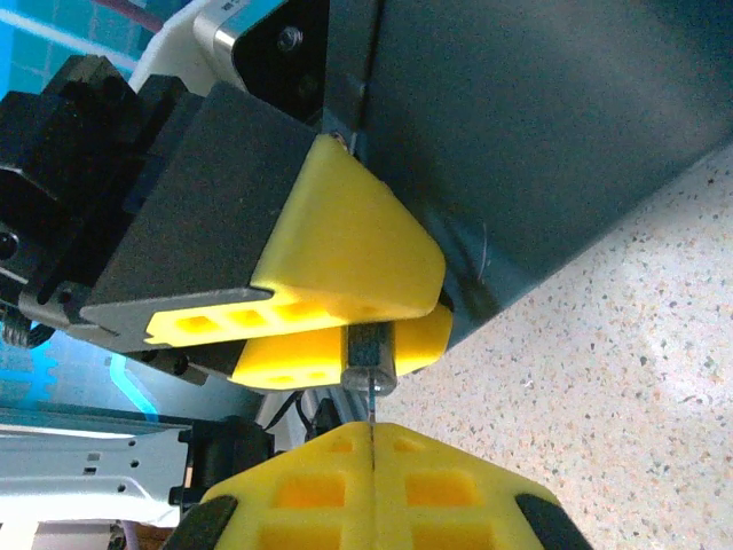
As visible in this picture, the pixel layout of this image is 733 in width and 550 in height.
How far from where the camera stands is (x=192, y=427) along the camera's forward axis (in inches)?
14.87

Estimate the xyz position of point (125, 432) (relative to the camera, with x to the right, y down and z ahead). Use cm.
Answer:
(-36.3, 22.9, 66.5)

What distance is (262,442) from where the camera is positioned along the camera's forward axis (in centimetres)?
39.3

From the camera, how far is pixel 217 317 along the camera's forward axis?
0.090m

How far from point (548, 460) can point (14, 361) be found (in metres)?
0.696

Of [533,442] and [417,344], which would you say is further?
[533,442]

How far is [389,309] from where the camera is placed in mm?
96

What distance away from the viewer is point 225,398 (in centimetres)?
74.4

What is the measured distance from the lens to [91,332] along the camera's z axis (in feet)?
0.330

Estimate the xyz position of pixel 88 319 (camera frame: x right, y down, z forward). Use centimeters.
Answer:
(-6.0, 0.8, 9.5)

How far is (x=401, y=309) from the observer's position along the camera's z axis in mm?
97

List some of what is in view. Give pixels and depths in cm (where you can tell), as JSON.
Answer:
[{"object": "padlock", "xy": [369, 356], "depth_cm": 10.0}, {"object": "key", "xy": [372, 407]}]

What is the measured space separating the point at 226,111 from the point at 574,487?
0.230 meters

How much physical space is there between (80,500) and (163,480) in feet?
0.179

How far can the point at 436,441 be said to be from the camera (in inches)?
3.15

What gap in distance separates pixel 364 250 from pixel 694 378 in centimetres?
17.2

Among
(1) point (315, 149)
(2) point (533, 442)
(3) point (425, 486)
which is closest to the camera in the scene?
(3) point (425, 486)

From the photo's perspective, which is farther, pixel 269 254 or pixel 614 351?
pixel 614 351
